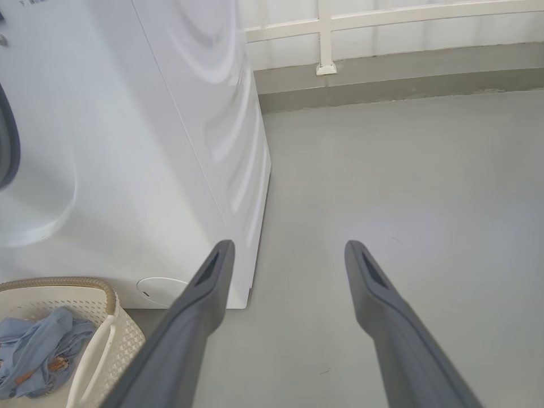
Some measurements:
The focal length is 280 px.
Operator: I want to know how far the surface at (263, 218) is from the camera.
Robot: 0.608 m.
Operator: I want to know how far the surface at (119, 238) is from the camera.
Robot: 0.335 m.
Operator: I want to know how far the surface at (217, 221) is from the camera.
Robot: 0.350 m.
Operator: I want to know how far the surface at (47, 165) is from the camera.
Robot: 0.286 m.
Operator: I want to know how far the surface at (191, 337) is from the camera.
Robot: 0.066 m.
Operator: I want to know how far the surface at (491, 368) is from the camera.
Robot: 0.334 m.
